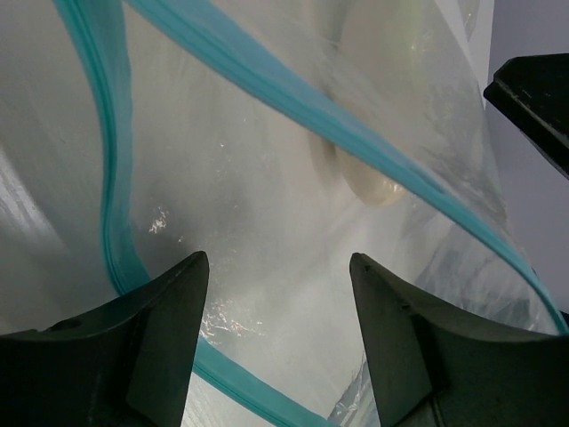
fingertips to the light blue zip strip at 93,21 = 108 millimeters
